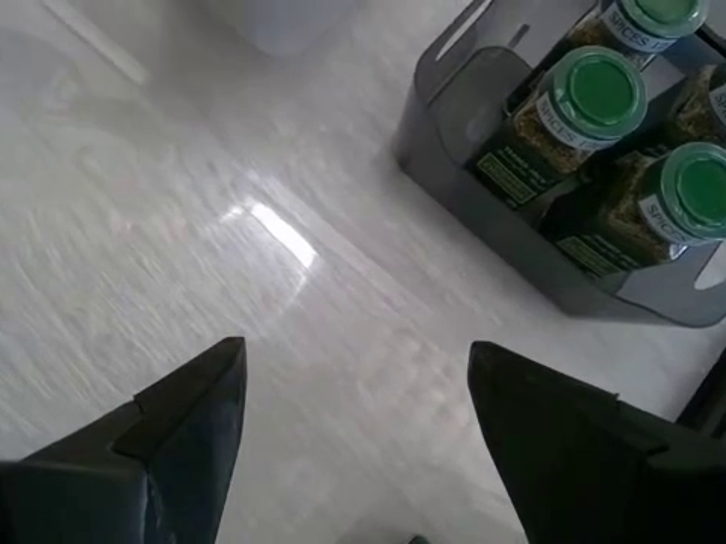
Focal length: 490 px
The separation between the fingertips and the grey jar tray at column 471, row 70 measures 29.4 centimetres.
To line the gripper up with the small dark green-labelled container at column 669, row 204, it needs to move 14.2 centimetres right.
For the fingertips to be even with the small dark green-labelled container at column 669, row 204, the arm must advance 11.0 centimetres.
